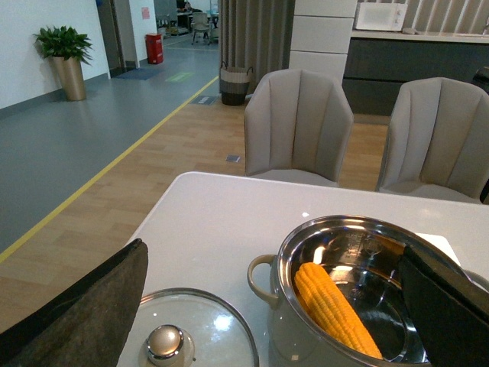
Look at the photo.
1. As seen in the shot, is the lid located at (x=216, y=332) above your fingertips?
no
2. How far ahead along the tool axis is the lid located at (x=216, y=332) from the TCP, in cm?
around 20.6 cm
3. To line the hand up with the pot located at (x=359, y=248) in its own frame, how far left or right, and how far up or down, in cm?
right 16.5 cm; down 23.8 cm
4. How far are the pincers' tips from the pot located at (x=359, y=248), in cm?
around 39.8 cm
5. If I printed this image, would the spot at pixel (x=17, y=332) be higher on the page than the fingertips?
no
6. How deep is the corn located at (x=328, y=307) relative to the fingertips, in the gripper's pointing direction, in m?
around 0.163 m
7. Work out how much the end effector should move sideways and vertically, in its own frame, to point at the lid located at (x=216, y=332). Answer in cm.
left 4.9 cm; down 34.3 cm
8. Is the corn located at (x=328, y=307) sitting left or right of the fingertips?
right
